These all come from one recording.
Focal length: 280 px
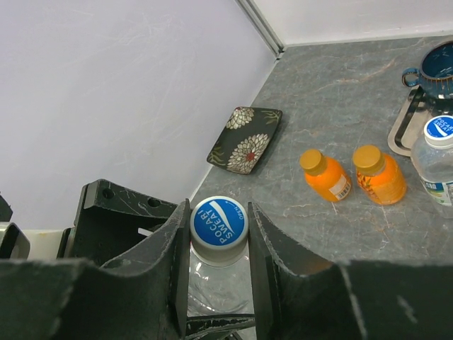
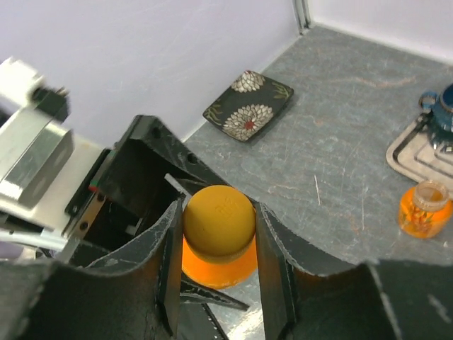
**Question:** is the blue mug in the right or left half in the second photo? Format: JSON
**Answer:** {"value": "right"}

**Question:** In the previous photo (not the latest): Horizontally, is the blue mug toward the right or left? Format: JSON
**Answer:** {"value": "right"}

